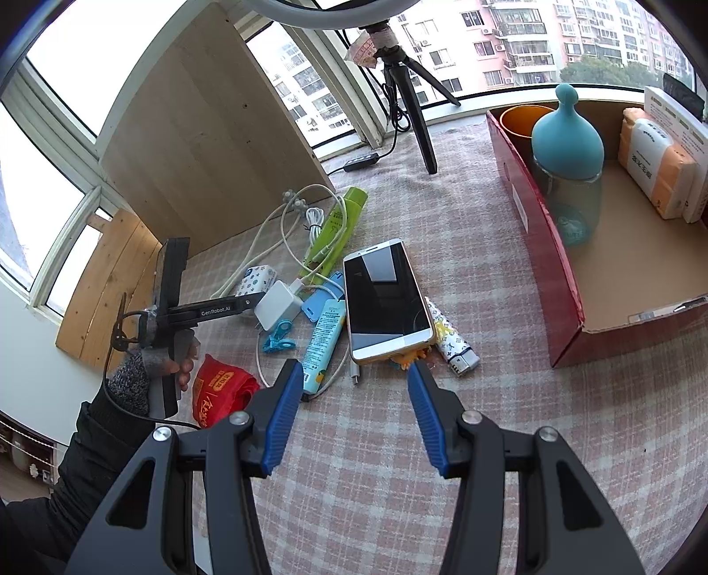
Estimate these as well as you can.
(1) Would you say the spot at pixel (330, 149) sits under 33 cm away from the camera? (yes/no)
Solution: No
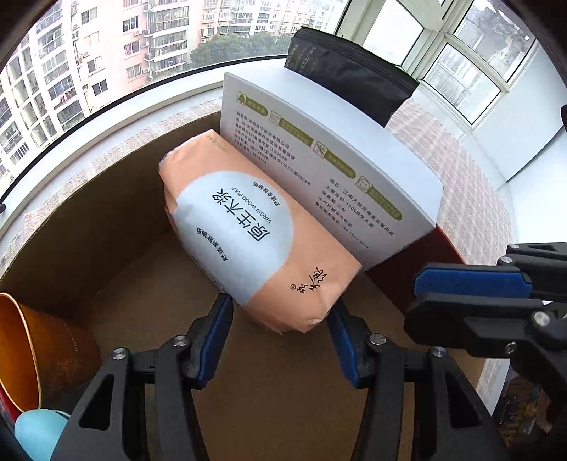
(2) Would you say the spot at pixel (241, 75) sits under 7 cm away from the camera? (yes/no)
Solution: No
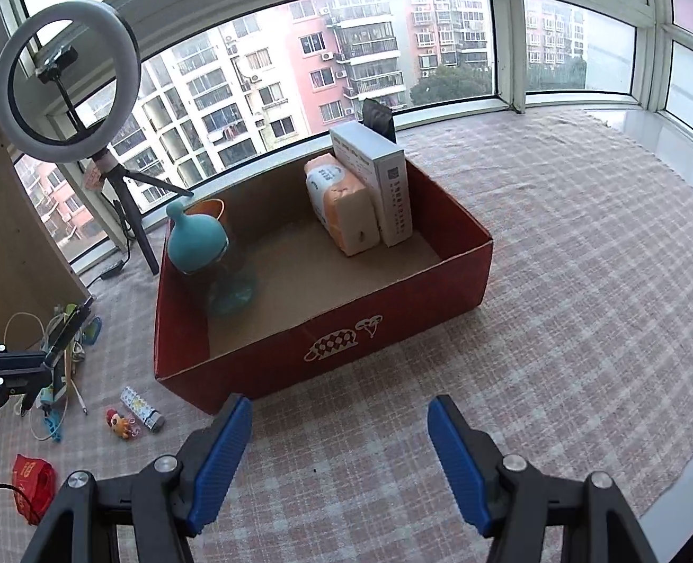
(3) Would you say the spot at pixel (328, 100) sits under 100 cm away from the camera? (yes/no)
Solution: Yes
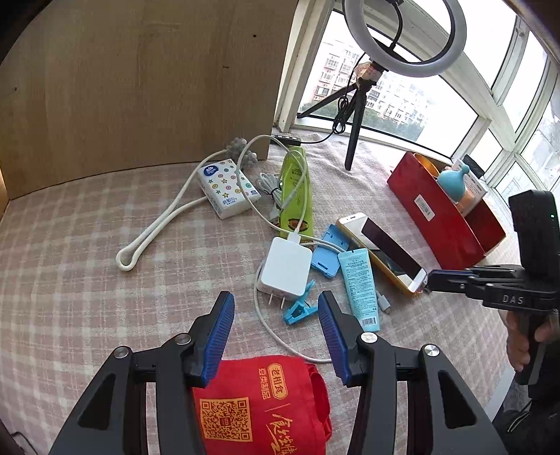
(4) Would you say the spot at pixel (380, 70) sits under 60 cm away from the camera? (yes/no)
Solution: Yes
